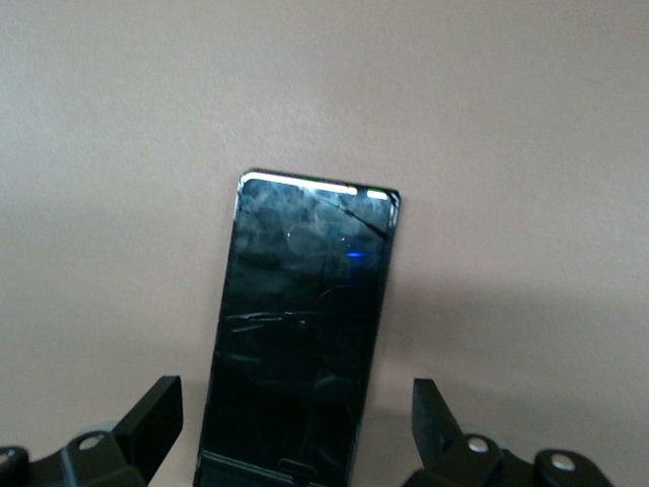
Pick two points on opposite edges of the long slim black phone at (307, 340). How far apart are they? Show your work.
Physical span ≈ 7.3 cm
Edge pixels: (218, 326), (372, 350)
Span in pixels = √((372 - 218)² + (350 - 326)²) = 156 px
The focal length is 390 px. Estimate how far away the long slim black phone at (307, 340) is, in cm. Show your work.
Distance = focal length · physical span / span in pixels = 390 · 7.3 / 156 = 18.2 cm
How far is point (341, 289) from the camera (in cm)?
18.0
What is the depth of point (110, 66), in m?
0.189
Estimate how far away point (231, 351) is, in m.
0.185
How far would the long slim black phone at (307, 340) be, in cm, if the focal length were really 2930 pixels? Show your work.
Distance = focal length · physical span / span in pixels = 2930 · 7.3 / 156 = 137.1 cm
